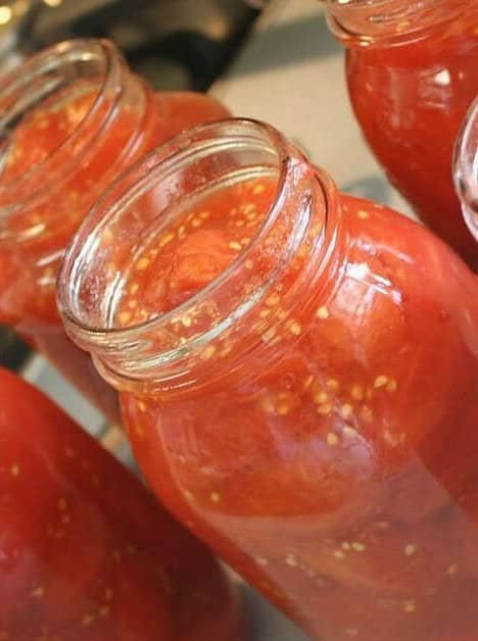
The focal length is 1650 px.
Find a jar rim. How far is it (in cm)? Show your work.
Location: (139, 188)
Opposite edges: (63, 321), (284, 137)
Size in pixels = √((284 - 63)² + (321 - 137)²) = 288 px
True size ≈ 6.9 cm
Distance = focal length · true size / size in pixels = 1650 · 6.9 / 288 = 39.5 cm
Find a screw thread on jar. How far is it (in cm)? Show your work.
Location: (222, 295)
Opposite edges: (81, 346), (307, 162)
Size in pixels = √((307 - 81)² + (346 - 162)²) = 291 px
True size ≈ 6.6 cm
Distance = focal length · true size / size in pixels = 1650 · 6.6 / 291 = 37.4 cm
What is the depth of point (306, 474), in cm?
36.3
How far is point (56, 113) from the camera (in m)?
0.52
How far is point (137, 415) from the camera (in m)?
0.39
